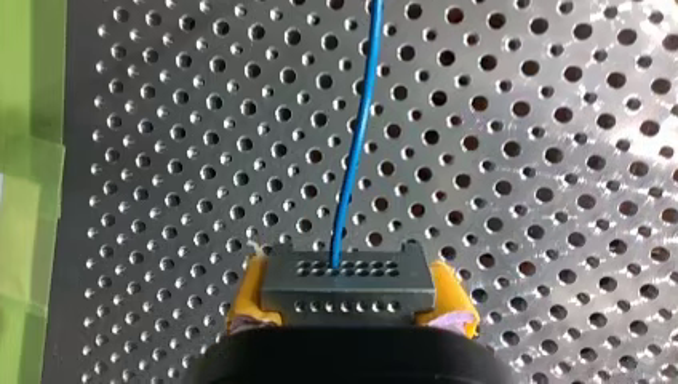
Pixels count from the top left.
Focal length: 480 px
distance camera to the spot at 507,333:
26 centimeters.
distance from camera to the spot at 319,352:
8 centimeters.
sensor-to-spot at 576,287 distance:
25 centimeters.
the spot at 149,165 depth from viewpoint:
28 centimeters.
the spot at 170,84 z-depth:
27 centimeters.
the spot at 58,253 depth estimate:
30 centimeters.
